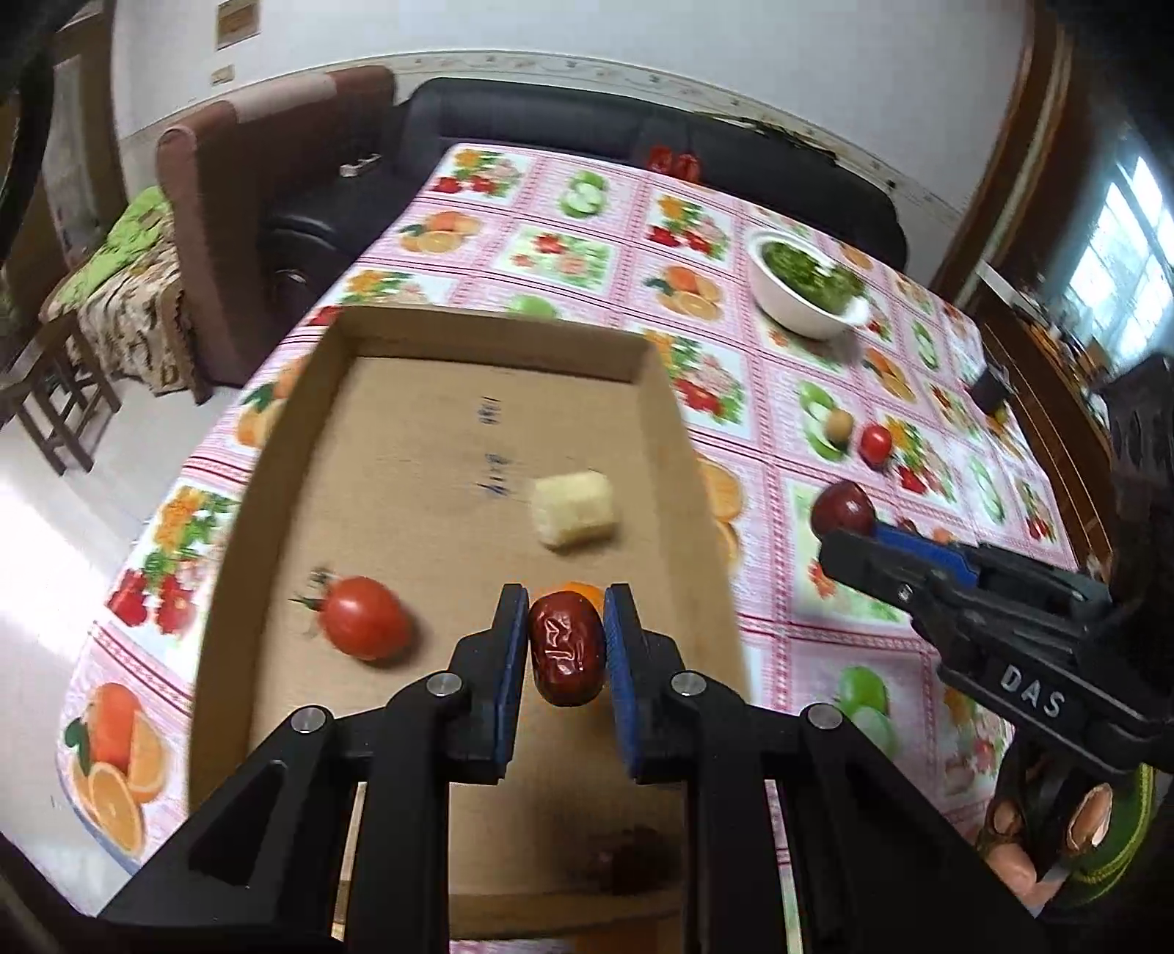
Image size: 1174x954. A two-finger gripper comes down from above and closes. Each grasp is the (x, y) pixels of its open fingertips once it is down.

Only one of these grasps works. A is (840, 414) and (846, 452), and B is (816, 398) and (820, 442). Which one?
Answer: A

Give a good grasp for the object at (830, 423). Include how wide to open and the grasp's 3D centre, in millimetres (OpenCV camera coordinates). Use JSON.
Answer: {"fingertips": [[823, 403], [850, 457]], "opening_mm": 57, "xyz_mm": [210, -40, 302]}

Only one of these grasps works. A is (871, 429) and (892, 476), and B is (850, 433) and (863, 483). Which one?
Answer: A

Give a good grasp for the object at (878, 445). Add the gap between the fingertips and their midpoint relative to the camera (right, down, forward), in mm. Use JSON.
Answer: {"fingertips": [[863, 419], [885, 484]], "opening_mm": 70, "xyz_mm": [245, -25, 296]}

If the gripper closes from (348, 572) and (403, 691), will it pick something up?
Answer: Yes

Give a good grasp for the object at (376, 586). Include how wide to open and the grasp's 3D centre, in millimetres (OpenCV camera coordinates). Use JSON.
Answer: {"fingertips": [[320, 666], [420, 593]], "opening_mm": 54, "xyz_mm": [-79, 61, 165]}

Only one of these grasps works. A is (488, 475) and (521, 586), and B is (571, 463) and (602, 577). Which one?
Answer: B

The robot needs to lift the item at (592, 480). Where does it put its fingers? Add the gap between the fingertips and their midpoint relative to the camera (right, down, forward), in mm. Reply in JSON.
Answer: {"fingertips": [[544, 470], [595, 573]], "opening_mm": 61, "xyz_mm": [2, 18, 215]}

